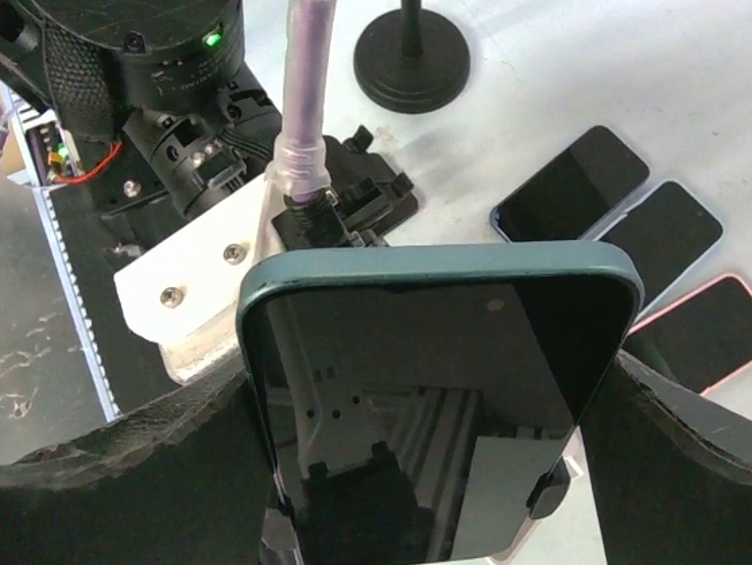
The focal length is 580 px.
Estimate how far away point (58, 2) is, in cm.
15.0
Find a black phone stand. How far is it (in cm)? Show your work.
Location: (411, 50)
Endpoints: (378, 17), (470, 57)
Apparent span = sqrt((470 - 378)**2 + (57 - 17)**2) = 100 px
Real span ~ 9.8 cm
Distance from the camera = focal length * real span / apparent span = 580 * 9.8 / 100 = 56.8 cm
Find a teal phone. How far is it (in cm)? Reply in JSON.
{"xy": [431, 349], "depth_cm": 10.9}
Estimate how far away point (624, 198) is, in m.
0.528
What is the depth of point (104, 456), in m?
0.073
